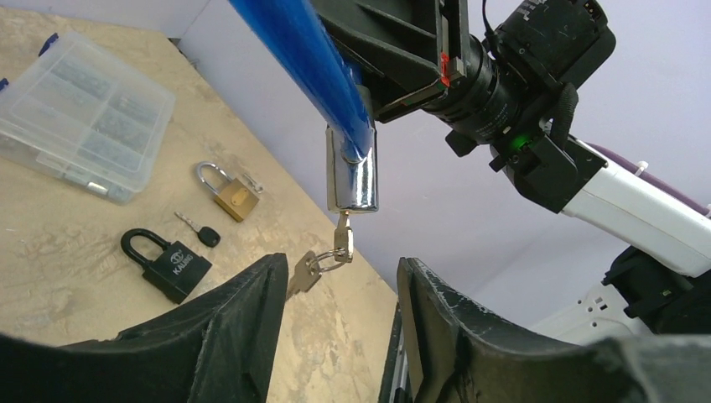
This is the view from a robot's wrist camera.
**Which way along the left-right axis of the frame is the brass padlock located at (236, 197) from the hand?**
Left.

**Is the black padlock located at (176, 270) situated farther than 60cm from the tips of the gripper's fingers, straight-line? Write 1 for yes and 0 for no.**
0

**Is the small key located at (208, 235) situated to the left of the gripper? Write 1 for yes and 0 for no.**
1

